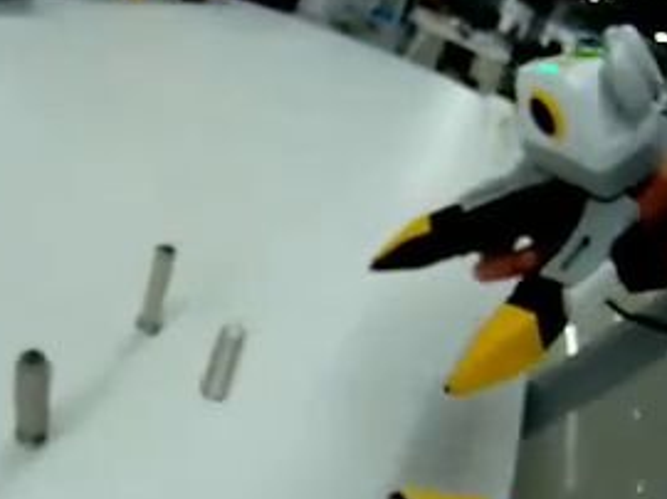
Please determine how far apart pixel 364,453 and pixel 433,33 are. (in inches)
221.8 in
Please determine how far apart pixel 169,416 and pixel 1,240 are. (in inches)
7.0 in
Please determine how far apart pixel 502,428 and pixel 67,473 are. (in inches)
11.1 in
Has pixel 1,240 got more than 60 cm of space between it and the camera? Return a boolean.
false
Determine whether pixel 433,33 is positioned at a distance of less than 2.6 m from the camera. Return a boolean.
false
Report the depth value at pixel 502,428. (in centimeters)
34.6 cm
